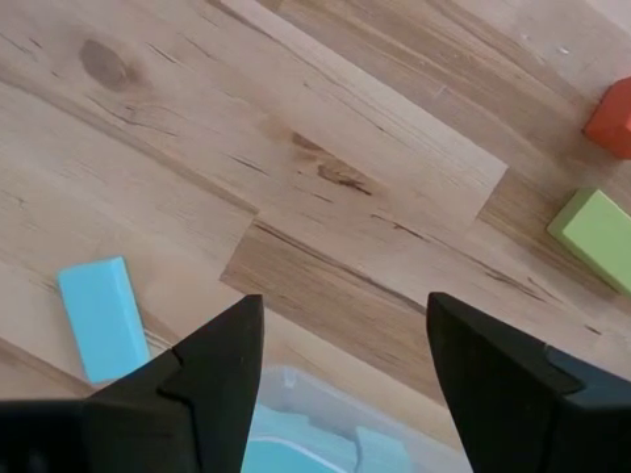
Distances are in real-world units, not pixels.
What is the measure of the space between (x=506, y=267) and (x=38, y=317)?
0.258 m

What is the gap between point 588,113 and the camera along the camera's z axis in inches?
8.84

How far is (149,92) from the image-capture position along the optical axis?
213mm

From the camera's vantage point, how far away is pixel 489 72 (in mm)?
219

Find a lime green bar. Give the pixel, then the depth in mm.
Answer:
(614, 242), 221 mm

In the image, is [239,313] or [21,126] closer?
[239,313]

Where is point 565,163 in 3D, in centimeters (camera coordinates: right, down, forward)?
(13.4, -3.9, 22.8)

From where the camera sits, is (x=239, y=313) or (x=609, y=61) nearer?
(x=239, y=313)

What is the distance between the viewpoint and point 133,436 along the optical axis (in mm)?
44

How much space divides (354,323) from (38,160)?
0.612 ft

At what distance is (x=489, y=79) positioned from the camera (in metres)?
0.220

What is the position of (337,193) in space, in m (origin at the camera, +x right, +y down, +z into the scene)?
(0.011, -0.022, 0.225)

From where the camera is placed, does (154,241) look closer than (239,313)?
No

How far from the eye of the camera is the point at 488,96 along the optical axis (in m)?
0.221

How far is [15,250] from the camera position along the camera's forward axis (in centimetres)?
22.1

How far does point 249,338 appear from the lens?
87 millimetres

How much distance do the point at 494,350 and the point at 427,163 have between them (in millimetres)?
164

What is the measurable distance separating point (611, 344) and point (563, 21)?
0.593 ft
